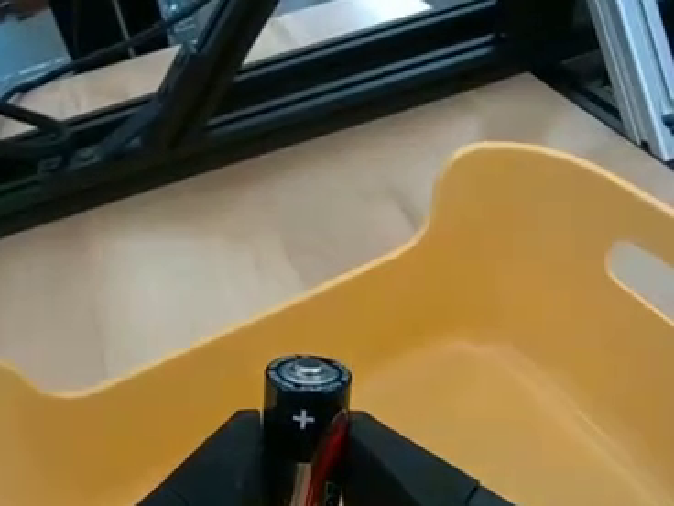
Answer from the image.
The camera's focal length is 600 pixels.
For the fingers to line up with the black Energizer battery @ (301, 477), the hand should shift 3 mm left.
